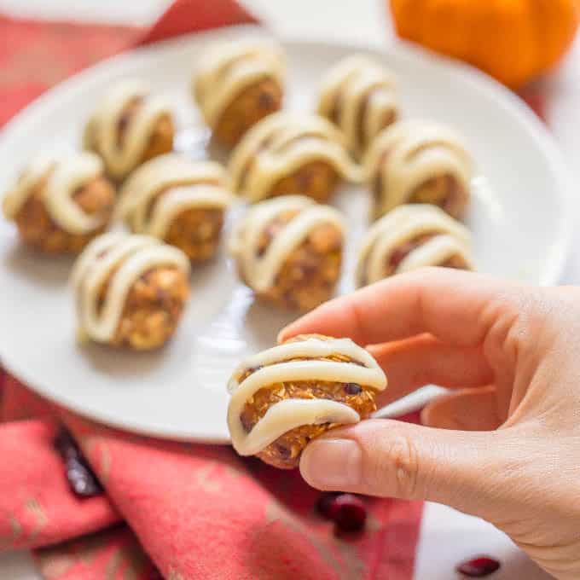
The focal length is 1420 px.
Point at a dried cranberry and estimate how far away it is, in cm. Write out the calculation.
Position in the image: (76, 466)
Opposite edges: (59, 432), (91, 496)
Size in pixels = √((91 - 59)² + (496 - 432)²) = 72 px
Physical size ≈ 1.9 cm
Distance = focal length × physical size / size in pixels = 1420 × 1.9 / 72 = 37.5 cm
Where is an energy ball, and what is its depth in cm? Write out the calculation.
Position in the image: (299, 396)
Opposite edges: (229, 432), (373, 358)
Size in pixels = √((373 - 229)² + (432 - 358)²) = 162 px
Physical size ≈ 3.4 cm
Distance = focal length × physical size / size in pixels = 1420 × 3.4 / 162 = 29.8 cm
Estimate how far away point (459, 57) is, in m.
0.494
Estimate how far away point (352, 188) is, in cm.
45.4
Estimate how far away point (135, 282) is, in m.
0.394
